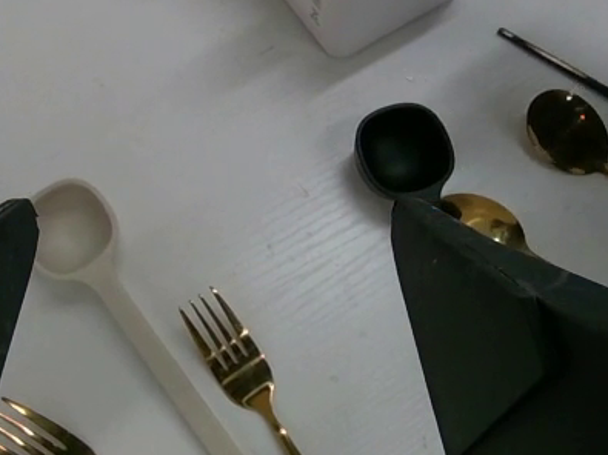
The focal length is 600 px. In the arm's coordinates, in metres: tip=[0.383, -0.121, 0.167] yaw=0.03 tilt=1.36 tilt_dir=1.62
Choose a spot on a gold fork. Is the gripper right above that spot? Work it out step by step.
Gold fork: pixel (236, 362)
Going straight down, the gripper lands at: (251, 326)
Offset right in the picture ≈ -0.008 m
Offset up in the picture ≈ -0.017 m
Picture right, in the arm's axes = (cos(yaw), sin(yaw)) = (cos(0.03), sin(0.03)) = (1.000, 0.030)
Picture up, in the arm's axes = (-sin(yaw), cos(yaw)) = (-0.030, 1.000)
Move = offset right × picture right + offset up × picture up = -0.008 × (1.000, 0.030) + (-0.017) × (-0.030, 1.000) = (-0.007, -0.017) m
Target = tip + move = (0.383, -0.121) + (-0.007, -0.017) = (0.376, -0.138) m
Length of the move = √((-0.007)² + (-0.017)²) = 0.018 m
Lined up (within 0.02 m)? 0.018 < 0.02, so yes
